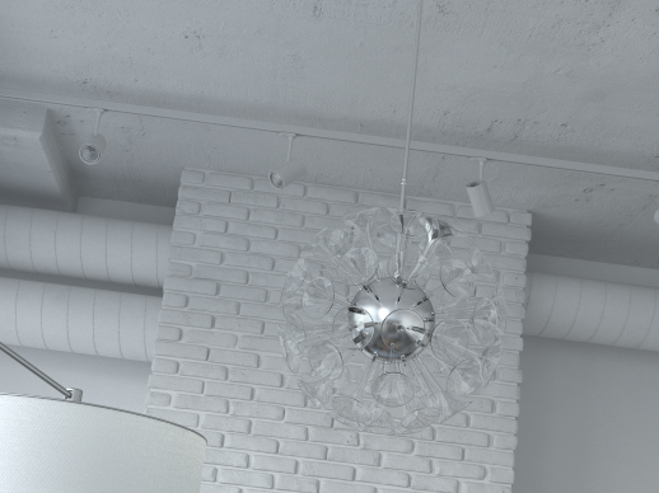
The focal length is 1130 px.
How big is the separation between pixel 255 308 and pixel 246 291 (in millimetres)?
88

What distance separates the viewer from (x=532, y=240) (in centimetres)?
576

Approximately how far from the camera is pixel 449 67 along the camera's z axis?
4.16 meters

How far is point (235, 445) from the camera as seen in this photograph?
193 inches

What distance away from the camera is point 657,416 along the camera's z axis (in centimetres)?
572

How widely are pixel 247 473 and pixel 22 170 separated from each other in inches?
68.6

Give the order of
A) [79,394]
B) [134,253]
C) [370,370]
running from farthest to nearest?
[134,253] → [370,370] → [79,394]

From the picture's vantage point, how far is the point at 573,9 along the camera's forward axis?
3713mm

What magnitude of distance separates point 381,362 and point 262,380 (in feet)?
7.14

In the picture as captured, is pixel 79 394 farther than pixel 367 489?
No

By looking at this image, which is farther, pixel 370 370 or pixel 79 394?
pixel 370 370

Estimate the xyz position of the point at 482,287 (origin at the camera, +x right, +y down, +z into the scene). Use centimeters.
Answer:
(71, 19, 523)

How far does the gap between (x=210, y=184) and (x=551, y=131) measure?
1623 millimetres

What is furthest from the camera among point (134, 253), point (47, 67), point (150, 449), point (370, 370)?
point (134, 253)

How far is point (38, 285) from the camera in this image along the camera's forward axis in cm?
522

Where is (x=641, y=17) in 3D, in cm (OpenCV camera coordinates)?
(101, -74, 372)

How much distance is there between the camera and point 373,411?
9.27ft

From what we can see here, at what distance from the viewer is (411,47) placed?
13.3 ft

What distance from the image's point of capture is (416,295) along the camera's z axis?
269 centimetres

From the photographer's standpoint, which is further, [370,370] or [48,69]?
[48,69]

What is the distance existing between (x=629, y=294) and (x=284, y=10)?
242 cm

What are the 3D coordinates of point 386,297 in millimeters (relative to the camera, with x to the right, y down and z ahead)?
(133, 122, 2668)

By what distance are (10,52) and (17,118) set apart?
480 mm
